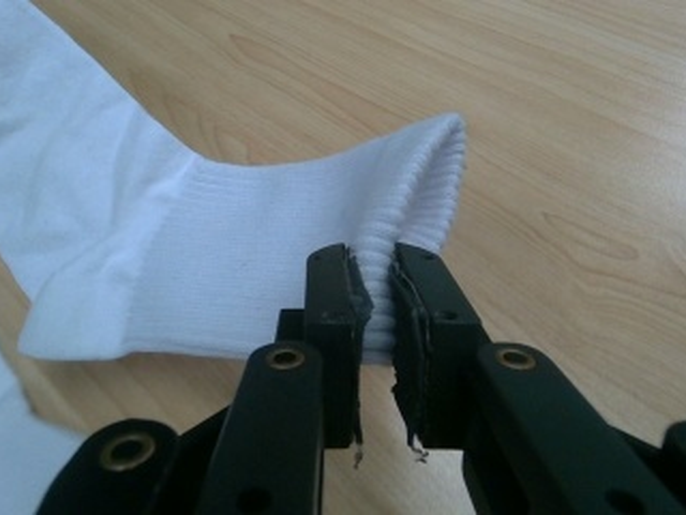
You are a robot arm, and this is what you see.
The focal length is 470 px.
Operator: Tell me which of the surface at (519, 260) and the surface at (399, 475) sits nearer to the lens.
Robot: The surface at (399, 475) is closest.
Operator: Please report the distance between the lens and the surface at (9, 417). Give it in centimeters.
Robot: 16.2 cm.
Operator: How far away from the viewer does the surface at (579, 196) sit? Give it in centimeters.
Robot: The camera is 19.2 cm from the surface at (579, 196).
